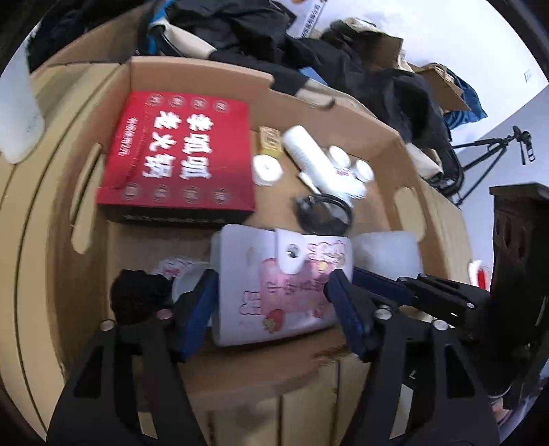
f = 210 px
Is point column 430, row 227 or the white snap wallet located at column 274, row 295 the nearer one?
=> The nearer one is the white snap wallet located at column 274, row 295.
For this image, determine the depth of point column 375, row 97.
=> About 29.4cm.
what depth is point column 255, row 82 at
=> That's 14.4cm.
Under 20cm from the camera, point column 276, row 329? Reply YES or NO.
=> YES
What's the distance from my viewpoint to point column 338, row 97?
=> It's roughly 29.8cm from the lens.
